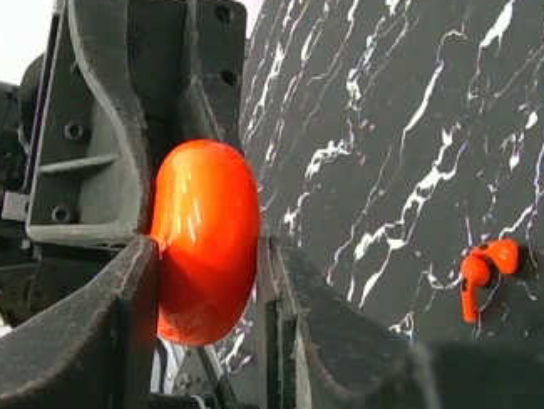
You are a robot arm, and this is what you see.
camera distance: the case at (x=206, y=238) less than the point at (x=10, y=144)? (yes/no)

yes

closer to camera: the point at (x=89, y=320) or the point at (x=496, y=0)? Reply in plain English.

The point at (x=89, y=320) sits closer.

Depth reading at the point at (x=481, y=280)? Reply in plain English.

33.3 centimeters.

